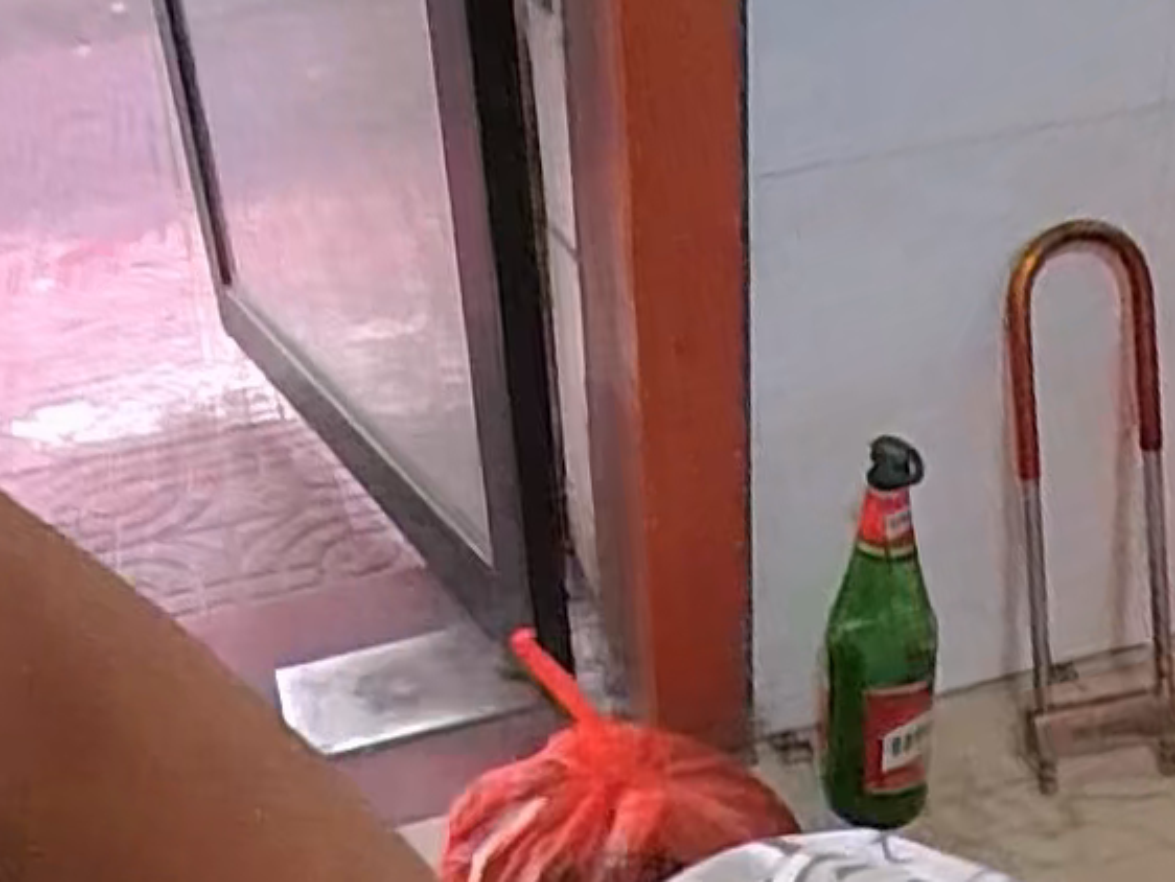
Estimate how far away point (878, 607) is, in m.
0.889
